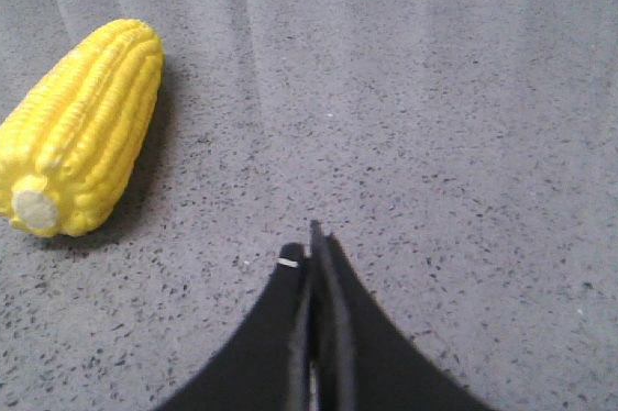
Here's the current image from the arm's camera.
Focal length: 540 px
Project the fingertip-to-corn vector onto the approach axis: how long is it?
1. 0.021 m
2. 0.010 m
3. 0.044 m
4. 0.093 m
4. 0.093 m
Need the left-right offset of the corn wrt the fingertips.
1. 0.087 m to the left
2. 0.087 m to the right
1. 0.087 m to the left
